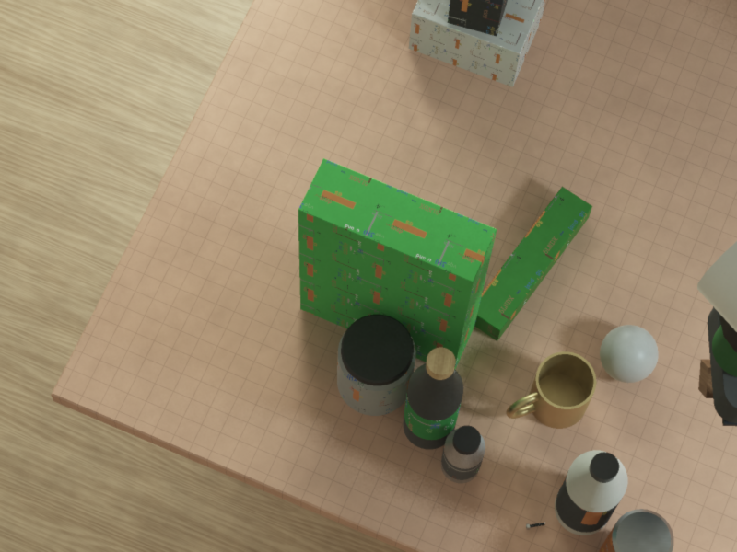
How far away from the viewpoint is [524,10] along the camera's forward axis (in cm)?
227.6

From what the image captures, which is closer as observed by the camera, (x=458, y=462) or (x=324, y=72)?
(x=458, y=462)

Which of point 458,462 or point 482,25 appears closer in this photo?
point 458,462

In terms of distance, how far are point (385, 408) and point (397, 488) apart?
3.57 inches

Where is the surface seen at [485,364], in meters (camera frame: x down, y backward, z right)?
(0.103, -2.210, 0.135)

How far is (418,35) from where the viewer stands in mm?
2313

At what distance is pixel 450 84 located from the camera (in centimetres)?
233.8

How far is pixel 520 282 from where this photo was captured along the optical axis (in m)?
2.207

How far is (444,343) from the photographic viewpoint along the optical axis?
2124mm

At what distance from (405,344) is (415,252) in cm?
18.3

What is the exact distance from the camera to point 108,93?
308.6 cm

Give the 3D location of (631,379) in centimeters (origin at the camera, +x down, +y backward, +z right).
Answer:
(11.8, -216.7, 30.0)

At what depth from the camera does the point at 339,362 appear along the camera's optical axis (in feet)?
6.888

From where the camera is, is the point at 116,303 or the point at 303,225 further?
the point at 116,303

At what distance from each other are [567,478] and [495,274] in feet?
1.028

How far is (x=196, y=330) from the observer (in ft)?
7.270

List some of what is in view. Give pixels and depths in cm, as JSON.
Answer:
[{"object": "box", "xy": [391, 258], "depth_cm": 196.1}]

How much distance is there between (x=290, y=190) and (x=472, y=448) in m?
0.417
